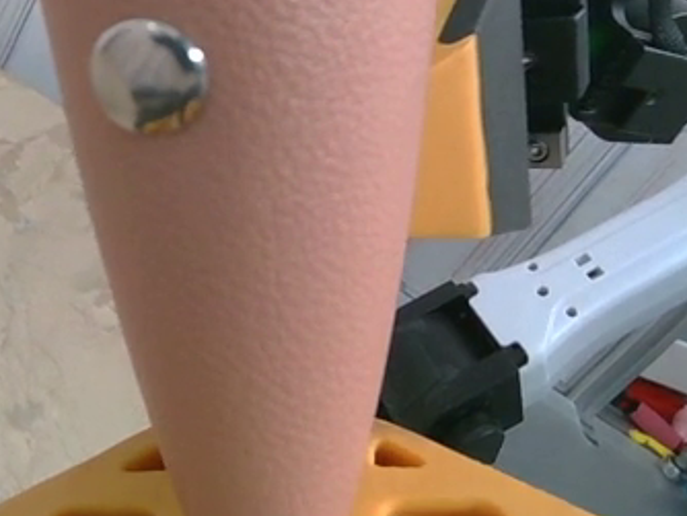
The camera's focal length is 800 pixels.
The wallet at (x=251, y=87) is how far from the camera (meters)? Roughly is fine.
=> Somewhere near 0.05m.
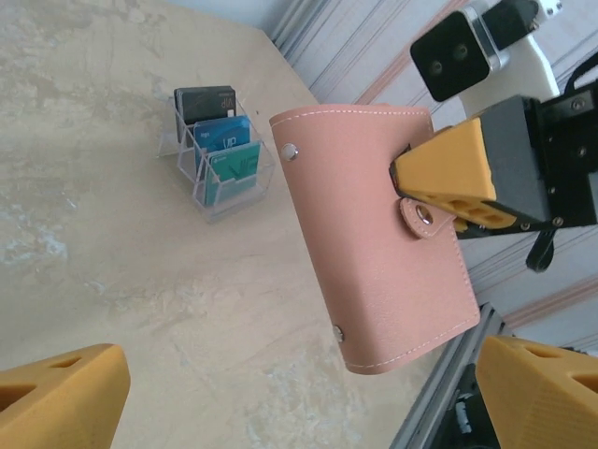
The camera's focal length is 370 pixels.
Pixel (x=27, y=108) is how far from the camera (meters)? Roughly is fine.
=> Somewhere near 0.33m.
